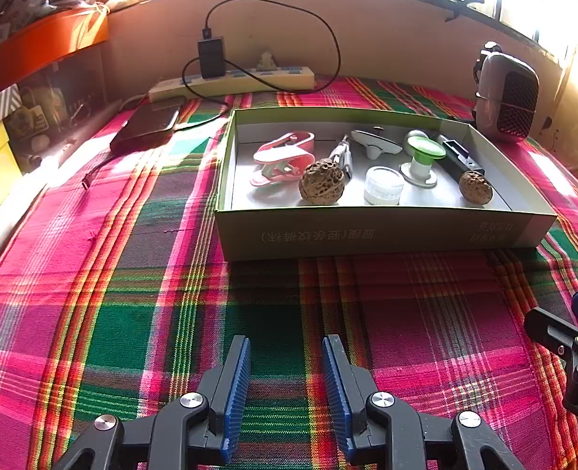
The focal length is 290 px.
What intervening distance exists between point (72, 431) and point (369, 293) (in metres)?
0.17

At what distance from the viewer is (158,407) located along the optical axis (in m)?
0.10

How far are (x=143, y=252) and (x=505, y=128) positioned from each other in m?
0.45

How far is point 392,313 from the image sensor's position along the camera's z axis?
13.7 centimetres

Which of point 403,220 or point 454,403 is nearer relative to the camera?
point 454,403

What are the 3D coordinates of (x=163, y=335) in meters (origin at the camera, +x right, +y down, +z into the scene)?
(-0.062, 0.048, 0.127)

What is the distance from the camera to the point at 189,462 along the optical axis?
51 mm

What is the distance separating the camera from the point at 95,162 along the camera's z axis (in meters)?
0.26

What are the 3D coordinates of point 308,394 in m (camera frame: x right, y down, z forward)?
(0.008, 0.066, 0.108)

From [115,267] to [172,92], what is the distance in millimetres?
336

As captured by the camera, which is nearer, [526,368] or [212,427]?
[212,427]

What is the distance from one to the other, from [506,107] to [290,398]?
1.401ft

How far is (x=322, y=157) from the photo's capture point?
0.24 m

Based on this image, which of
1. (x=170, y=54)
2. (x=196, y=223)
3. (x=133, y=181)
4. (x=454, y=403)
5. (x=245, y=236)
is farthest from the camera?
(x=170, y=54)

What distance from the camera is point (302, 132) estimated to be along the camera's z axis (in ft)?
0.78

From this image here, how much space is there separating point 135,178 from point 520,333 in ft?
1.02

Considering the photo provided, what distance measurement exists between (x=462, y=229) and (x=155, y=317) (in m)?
0.18

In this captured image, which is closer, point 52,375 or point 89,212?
point 52,375

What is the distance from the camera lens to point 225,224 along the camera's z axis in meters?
0.14

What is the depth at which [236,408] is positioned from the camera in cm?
7.7

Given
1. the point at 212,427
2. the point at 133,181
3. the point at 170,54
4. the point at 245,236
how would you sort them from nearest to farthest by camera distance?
1. the point at 212,427
2. the point at 245,236
3. the point at 133,181
4. the point at 170,54

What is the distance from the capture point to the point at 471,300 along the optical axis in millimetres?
141

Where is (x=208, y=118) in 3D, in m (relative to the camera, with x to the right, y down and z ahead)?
(-0.095, -0.142, 0.322)
